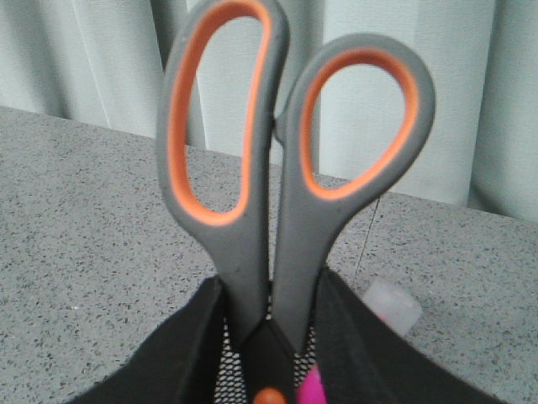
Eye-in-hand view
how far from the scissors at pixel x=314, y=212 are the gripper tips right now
Around 34 mm to the scissors at pixel x=314, y=212.

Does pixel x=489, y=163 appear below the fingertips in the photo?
No.

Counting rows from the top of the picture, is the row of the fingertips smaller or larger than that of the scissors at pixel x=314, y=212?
The row number is larger for the fingertips.

